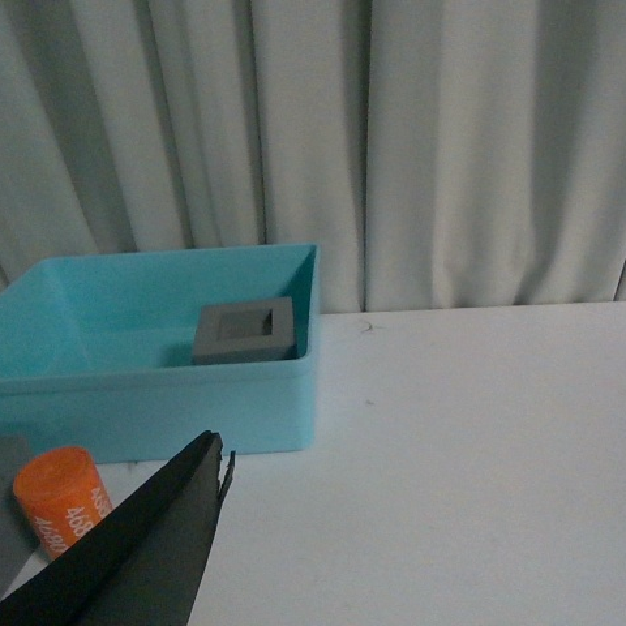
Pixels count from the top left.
The arm brings its fingertips to the orange cylinder at (61, 513) by translating the gripper 204 mm to the left, 202 mm down and 146 mm forward.
Measured from the fingertips, the square-recess cube at (247, 330) is 409 mm away.
